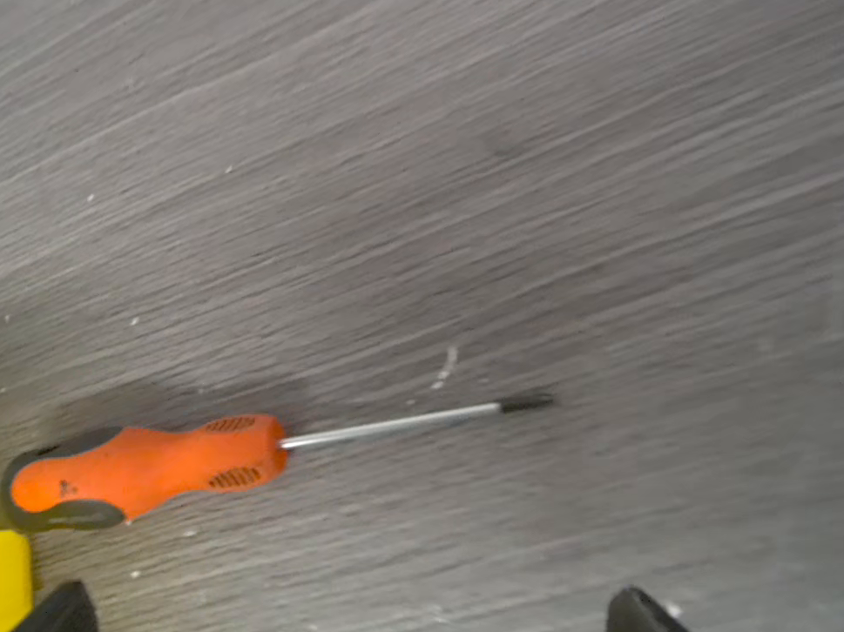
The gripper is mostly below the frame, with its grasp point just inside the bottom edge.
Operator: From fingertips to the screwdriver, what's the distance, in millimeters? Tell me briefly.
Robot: 95mm away.
